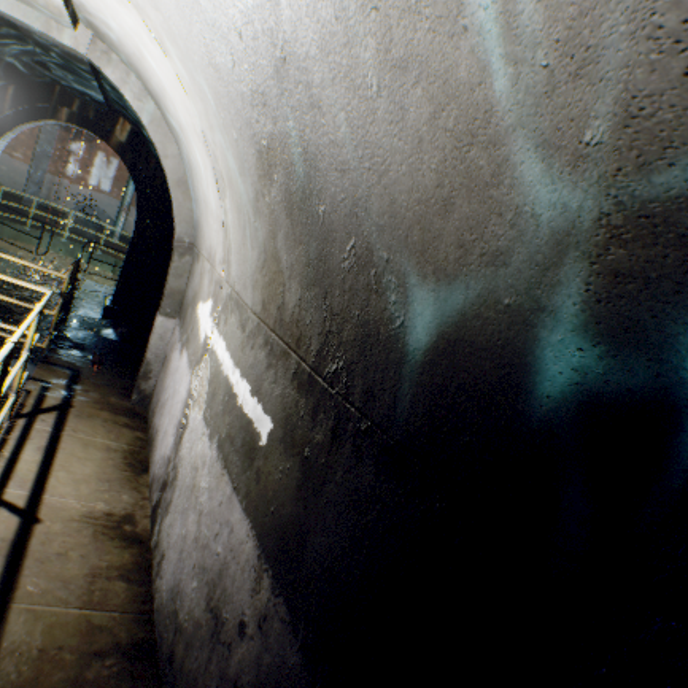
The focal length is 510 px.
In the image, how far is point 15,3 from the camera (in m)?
5.18

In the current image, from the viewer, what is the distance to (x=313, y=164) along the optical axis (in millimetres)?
1897

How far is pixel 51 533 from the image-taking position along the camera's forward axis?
3705mm

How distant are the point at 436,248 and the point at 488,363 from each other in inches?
13.1

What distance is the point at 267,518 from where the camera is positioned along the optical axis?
7.58 feet

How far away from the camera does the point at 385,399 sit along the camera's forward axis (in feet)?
5.54

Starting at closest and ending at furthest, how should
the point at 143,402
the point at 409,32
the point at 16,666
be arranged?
1. the point at 409,32
2. the point at 16,666
3. the point at 143,402

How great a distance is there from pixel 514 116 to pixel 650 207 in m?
0.33

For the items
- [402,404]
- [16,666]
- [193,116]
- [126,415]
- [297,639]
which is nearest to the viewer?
[402,404]

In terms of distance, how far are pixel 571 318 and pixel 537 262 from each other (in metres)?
0.14

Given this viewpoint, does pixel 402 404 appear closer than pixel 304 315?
Yes

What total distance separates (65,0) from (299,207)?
4.02 metres

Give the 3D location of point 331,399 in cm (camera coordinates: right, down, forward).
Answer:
(-5, 23, 199)

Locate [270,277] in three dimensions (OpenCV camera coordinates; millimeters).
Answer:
(-386, -339, 2712)

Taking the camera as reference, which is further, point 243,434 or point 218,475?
point 218,475

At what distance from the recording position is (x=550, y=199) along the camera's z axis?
111 centimetres

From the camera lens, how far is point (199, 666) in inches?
98.8

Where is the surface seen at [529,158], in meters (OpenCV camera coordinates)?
(0.38, -0.38, 1.11)

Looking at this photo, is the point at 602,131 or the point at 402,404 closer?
the point at 602,131

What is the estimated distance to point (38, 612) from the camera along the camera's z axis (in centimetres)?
299

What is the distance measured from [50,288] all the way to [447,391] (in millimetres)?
15479

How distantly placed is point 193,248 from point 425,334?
544 cm

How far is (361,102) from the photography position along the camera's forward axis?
1.48 metres
